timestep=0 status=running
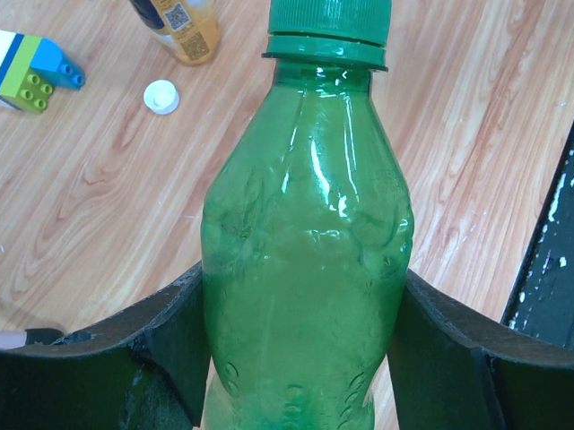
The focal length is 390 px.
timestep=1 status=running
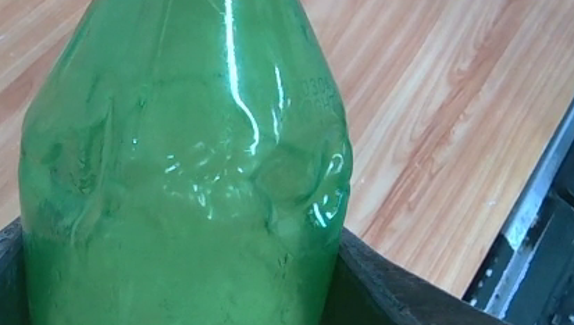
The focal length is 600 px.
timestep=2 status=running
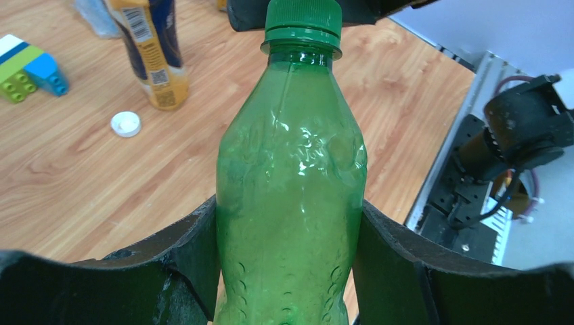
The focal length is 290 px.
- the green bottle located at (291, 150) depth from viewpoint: 95 millimeters
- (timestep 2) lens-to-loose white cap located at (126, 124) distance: 346 millimeters
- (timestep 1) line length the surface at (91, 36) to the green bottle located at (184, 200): 32 millimeters
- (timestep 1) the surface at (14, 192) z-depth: 292 millimeters
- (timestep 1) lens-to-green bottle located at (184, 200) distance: 90 millimeters
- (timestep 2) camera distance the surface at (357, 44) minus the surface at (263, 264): 421 millimeters
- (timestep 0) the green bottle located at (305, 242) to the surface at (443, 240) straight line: 246 millimeters
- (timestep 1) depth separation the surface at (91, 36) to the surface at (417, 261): 270 millimeters
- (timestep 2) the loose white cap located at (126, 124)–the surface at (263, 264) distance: 321 millimeters
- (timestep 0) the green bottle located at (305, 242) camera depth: 91 millimeters
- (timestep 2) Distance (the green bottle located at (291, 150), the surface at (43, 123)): 376 millimeters
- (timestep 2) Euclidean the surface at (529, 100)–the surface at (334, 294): 346 millimeters
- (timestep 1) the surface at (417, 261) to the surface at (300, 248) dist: 277 millimeters
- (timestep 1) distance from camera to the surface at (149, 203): 90 millimeters
